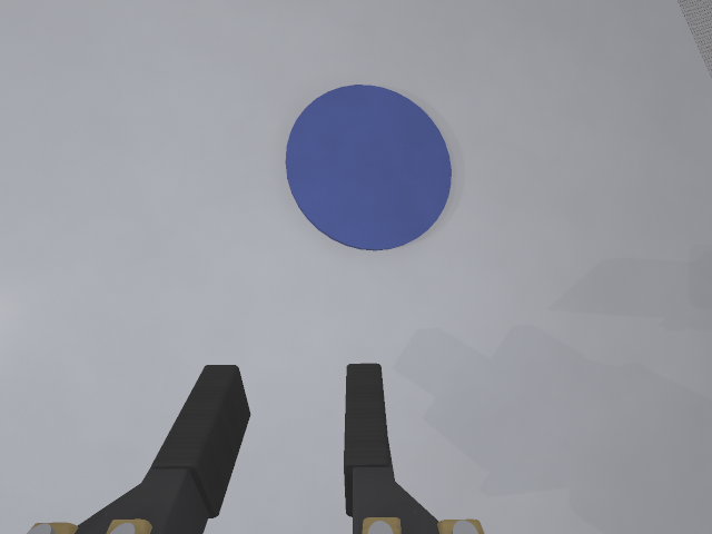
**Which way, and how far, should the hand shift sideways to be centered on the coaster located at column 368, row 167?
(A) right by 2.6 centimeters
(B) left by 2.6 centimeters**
A

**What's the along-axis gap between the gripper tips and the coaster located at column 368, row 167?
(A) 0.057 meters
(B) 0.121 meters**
B

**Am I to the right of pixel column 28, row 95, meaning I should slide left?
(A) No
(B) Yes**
B

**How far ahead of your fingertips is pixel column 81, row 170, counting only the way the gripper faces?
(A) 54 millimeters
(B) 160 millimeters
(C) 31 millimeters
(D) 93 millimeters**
D

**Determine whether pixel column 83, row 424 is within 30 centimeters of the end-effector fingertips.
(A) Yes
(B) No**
A

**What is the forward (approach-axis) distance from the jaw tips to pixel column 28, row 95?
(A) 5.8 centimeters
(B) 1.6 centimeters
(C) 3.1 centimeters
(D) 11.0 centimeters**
D

